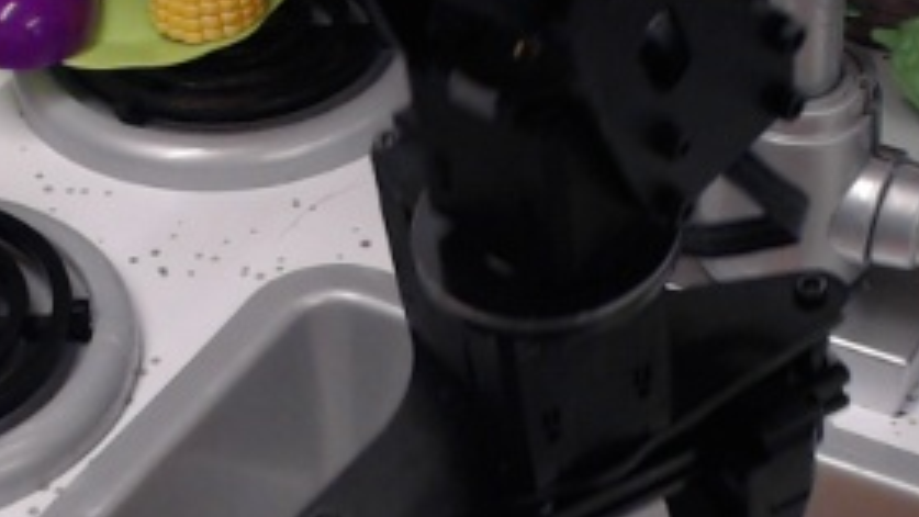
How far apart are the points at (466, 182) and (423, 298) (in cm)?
4.8
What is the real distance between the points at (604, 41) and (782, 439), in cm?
11.5
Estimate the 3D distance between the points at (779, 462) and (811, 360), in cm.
1.9
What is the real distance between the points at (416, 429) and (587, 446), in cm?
3.0
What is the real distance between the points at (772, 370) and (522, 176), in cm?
9.0
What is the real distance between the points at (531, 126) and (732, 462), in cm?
10.4
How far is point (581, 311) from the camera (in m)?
0.282
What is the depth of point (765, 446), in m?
0.338
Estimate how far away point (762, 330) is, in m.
0.333
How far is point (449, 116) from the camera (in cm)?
27.1
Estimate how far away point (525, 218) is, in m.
0.275
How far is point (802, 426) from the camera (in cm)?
33.9
